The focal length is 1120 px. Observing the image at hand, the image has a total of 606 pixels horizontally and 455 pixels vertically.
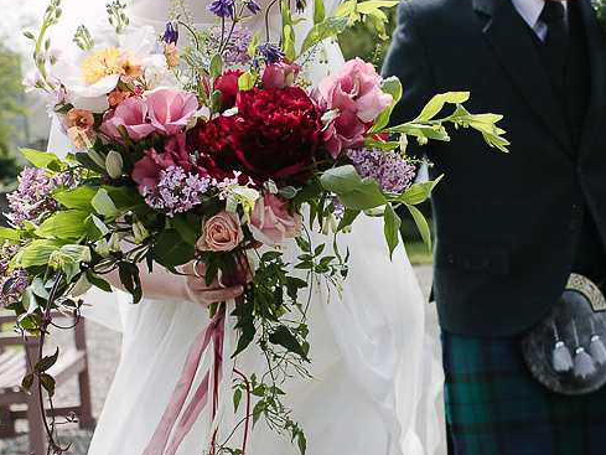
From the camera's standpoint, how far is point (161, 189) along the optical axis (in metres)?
2.23

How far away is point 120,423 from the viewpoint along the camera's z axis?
2.93 meters

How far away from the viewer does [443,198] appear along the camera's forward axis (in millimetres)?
3380

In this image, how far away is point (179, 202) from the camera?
87.3 inches

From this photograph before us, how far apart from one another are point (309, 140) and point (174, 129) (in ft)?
0.91

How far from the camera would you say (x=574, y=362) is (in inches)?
128

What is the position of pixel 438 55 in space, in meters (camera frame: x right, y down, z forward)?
(0.41, -0.52, 3.41)

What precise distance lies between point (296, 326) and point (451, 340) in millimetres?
1099

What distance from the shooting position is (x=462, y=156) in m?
3.33

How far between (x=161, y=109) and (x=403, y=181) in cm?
52

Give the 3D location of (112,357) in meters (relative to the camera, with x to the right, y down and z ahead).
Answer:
(-2.17, 1.49, 12.77)

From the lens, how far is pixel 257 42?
265 cm

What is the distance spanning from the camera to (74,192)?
2363mm

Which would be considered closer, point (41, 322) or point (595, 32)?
point (41, 322)

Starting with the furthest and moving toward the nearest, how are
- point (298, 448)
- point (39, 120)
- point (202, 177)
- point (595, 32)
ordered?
point (39, 120) → point (595, 32) → point (298, 448) → point (202, 177)

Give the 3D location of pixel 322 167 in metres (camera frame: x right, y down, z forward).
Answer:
(0.04, -0.13, 2.40)

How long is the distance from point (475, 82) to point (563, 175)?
0.38m

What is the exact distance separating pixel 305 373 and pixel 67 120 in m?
0.78

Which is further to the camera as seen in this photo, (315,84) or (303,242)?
(315,84)

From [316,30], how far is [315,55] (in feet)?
0.96

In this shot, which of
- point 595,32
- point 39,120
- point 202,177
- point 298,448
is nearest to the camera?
point 202,177

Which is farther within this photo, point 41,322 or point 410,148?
point 410,148

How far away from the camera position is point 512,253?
3.28 m
